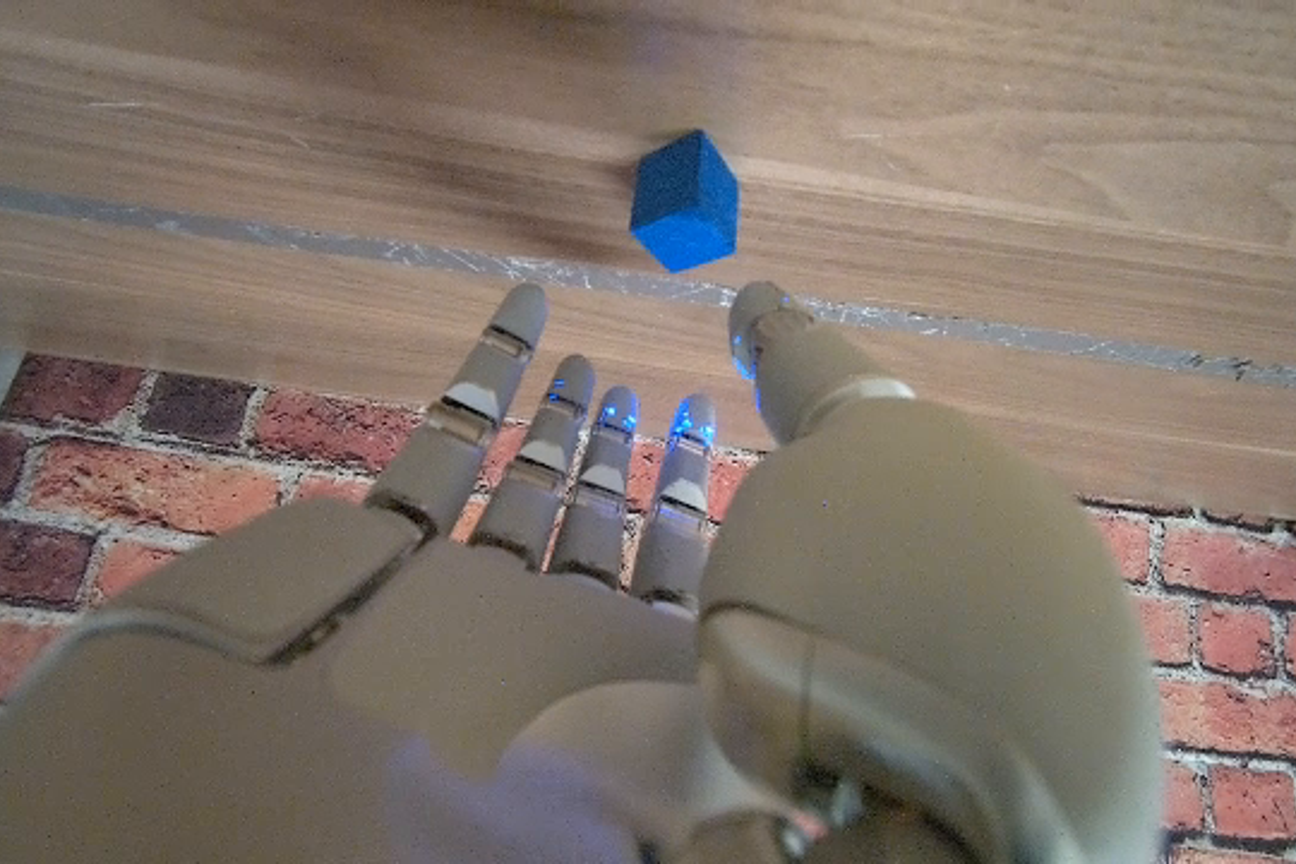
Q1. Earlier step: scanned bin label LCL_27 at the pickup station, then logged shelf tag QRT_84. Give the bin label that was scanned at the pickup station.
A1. LCL_27

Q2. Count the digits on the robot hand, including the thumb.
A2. five

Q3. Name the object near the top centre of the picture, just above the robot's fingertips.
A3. a blue cube

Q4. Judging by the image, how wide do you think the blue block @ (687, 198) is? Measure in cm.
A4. approximately 4 centimeters

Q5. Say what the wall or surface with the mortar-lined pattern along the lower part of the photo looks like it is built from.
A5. red brick

